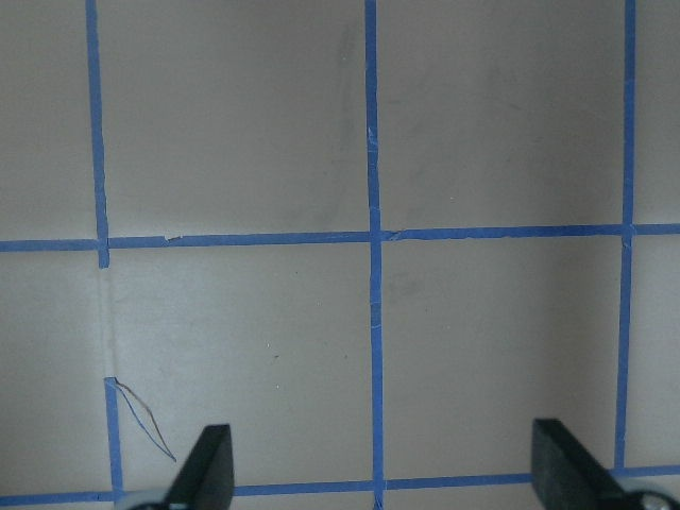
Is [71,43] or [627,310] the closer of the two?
[71,43]

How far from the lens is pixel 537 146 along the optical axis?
0.452 m

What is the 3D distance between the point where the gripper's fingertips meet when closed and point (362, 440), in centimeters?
33.2

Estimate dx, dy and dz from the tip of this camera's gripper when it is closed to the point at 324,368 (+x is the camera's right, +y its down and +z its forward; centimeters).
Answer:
(-2.8, 4.8, 30.3)

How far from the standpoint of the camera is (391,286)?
45.8 centimetres

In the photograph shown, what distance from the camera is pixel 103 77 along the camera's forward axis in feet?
1.413

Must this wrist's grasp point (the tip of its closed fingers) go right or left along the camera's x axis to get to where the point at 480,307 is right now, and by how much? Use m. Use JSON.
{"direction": "right", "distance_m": 0.118}

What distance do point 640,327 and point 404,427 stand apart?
24.5 cm

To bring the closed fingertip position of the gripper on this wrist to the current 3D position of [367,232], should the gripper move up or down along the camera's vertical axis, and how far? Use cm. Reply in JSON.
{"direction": "up", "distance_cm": 7.9}

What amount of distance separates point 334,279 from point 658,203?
0.312 meters

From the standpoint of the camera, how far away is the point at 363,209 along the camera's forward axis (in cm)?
45.1

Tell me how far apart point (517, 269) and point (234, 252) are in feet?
0.863

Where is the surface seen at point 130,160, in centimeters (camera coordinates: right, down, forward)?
(-18.8, -8.4, 43.8)

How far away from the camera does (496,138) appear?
45.0 centimetres

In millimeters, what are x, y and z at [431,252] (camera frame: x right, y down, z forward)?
(83, -3, 457)

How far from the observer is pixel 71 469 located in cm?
46.1

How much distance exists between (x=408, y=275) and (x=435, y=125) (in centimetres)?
13.8

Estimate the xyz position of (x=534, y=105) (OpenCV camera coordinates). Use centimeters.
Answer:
(17.5, -13.6, 44.9)

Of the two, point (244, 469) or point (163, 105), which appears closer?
point (163, 105)

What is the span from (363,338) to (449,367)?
8.7 centimetres

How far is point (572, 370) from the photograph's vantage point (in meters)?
0.473

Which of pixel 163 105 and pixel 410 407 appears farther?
pixel 410 407

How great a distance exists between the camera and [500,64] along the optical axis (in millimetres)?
444

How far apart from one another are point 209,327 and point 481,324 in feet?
0.831

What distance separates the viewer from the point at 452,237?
17.98 inches
